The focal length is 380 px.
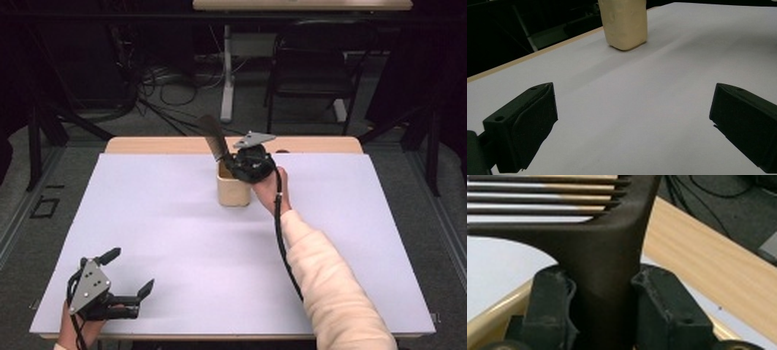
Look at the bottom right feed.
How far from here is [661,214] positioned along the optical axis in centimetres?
37.8

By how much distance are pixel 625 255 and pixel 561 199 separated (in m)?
0.02

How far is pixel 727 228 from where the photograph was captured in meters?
1.45

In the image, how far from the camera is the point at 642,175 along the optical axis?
0.10m

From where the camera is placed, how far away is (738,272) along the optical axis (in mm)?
341

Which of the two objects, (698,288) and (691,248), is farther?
(691,248)

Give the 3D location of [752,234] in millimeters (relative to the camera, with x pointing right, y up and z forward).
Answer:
(465, 100, 1448)

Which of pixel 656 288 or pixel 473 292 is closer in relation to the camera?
pixel 656 288

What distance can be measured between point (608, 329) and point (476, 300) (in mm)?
176

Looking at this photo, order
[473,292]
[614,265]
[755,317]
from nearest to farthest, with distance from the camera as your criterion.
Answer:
[614,265] < [473,292] < [755,317]

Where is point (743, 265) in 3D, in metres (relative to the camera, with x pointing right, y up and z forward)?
(0.105, -0.003, 0.348)

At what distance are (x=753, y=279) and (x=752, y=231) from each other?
1.18 m

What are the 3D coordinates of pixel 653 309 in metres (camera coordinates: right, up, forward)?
(0.007, -0.011, 0.086)

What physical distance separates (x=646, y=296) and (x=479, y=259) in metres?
0.21

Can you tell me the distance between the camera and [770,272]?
34.8cm

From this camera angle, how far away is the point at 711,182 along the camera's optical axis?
1.63 m

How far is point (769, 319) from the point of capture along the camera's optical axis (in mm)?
311

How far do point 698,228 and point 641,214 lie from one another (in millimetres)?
286

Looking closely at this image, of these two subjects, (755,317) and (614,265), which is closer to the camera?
(614,265)

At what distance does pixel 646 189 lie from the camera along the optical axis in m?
0.10

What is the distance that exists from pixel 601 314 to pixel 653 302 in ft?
0.05

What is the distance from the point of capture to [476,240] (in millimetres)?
283

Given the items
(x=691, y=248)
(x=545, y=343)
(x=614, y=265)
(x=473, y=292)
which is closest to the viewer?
(x=545, y=343)
